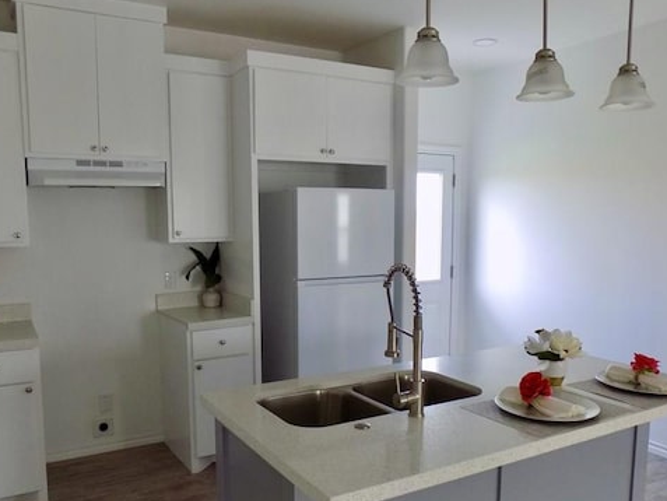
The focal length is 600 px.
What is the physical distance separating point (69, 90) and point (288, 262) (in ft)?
4.86

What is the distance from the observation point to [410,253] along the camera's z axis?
402 cm

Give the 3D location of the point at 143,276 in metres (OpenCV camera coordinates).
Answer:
(-1.21, 0.17, 3.84)

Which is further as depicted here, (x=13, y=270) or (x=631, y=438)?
(x=13, y=270)

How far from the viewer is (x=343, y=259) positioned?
3.61 metres

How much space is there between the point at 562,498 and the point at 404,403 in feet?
2.55

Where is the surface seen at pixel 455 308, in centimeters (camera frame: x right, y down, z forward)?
(108, 52, 530)

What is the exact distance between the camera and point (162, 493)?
10.5 ft

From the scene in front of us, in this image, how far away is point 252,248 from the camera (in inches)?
140

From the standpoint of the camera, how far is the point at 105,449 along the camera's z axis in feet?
12.3

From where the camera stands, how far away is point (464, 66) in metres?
4.92

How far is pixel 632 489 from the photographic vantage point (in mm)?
2326

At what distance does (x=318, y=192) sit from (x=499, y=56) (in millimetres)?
2059

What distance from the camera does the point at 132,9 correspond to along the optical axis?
133 inches

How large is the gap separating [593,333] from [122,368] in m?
3.18

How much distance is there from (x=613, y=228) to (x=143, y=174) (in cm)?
301

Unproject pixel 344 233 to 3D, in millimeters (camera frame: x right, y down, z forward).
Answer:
(67, -102, 3614)

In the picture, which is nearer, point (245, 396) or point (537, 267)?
point (245, 396)

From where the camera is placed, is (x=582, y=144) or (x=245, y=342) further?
(x=582, y=144)

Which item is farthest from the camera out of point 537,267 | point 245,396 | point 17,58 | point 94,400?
point 537,267

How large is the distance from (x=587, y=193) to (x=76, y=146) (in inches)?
129

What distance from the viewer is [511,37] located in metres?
4.08

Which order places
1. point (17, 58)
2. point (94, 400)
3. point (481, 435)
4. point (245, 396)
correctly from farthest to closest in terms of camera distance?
point (94, 400) > point (17, 58) > point (245, 396) > point (481, 435)
